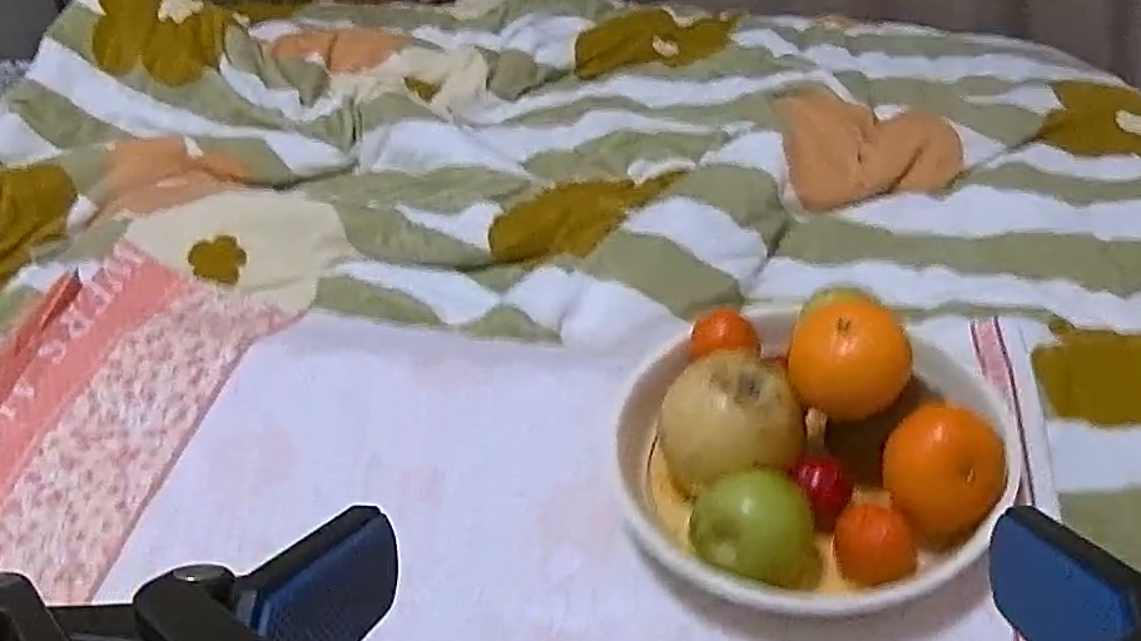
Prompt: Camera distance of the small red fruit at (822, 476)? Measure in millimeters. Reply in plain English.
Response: The small red fruit at (822, 476) sits 420 mm from the camera.

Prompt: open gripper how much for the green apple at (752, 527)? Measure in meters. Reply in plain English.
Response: Width-wise, the green apple at (752, 527) comes in at 0.053 m.

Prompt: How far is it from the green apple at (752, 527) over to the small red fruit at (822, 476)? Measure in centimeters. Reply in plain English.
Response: Straight-line distance, the green apple at (752, 527) to the small red fruit at (822, 476): 5.4 cm.

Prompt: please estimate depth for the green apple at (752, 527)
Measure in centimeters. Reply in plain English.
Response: Measured from the camera, the green apple at (752, 527) is 38.1 cm away.

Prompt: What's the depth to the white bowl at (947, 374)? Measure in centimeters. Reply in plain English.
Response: The estimated depth of the white bowl at (947, 374) from the camera is 48.1 cm.

